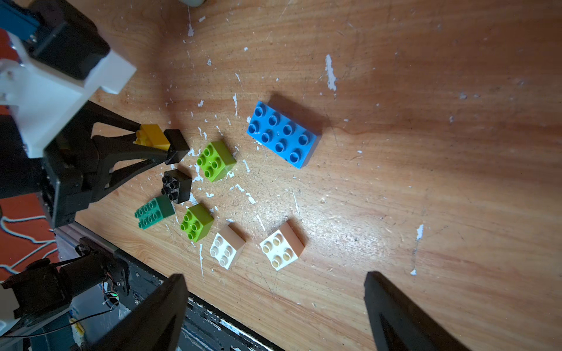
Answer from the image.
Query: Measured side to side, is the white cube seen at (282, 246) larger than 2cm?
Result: yes
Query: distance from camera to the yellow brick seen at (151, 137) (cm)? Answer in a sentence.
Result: It's roughly 23.5cm from the lens.
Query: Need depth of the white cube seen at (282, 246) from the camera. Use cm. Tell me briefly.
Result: Somewhere near 19.5cm.
